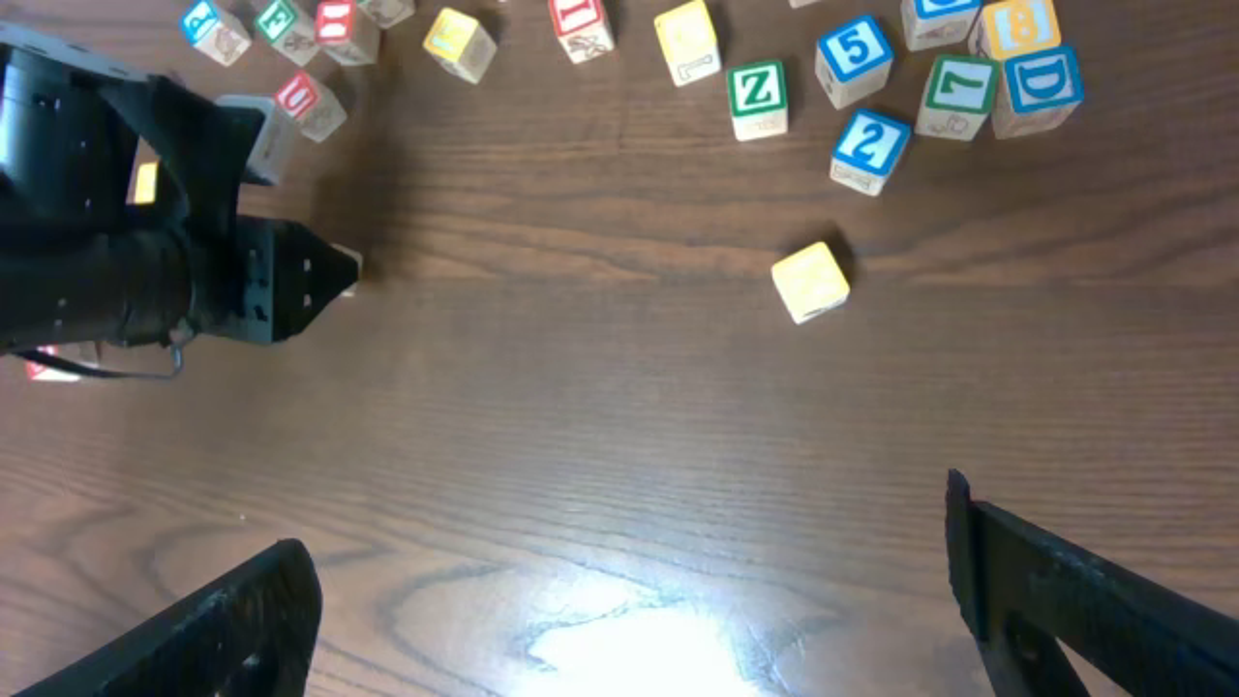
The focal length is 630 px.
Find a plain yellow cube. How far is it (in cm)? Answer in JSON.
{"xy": [810, 281], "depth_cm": 32.4}
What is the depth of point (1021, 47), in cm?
31.1
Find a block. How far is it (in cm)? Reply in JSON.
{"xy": [876, 138], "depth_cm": 32.3}
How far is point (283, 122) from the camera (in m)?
0.339
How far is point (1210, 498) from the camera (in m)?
0.292
